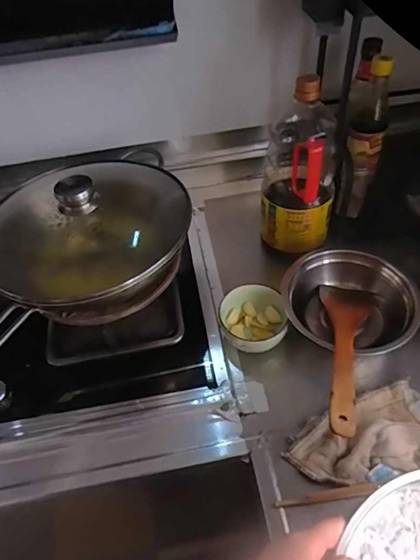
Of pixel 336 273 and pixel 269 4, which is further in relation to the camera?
pixel 269 4

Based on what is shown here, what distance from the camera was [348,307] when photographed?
630 mm

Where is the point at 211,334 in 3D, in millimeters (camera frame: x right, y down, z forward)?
(2, 87, 640)

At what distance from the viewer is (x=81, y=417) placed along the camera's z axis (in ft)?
1.878

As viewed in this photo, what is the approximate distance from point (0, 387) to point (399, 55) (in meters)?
0.898

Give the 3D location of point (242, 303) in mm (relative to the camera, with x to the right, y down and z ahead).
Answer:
(53, 38, 658)

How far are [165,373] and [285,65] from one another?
0.636 metres

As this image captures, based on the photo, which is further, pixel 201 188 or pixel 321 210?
pixel 201 188

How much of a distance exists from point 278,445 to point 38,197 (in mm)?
523

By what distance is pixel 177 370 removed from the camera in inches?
23.82

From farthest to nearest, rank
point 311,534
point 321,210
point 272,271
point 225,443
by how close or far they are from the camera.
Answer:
1. point 272,271
2. point 321,210
3. point 225,443
4. point 311,534

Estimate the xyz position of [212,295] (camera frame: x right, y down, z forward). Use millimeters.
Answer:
(5, 26, 701)

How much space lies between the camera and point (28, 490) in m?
0.515

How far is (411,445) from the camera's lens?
49.8cm

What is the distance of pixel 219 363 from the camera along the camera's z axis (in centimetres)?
60.5

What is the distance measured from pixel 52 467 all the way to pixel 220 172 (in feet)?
2.301

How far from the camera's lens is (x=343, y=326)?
57.7 centimetres

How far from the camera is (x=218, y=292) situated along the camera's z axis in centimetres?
71.8

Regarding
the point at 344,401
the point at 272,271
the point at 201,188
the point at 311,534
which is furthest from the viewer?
the point at 201,188

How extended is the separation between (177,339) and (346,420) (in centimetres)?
29.7

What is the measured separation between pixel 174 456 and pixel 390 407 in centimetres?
29.7

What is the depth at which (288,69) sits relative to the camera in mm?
809

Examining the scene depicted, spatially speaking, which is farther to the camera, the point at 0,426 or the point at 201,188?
the point at 201,188
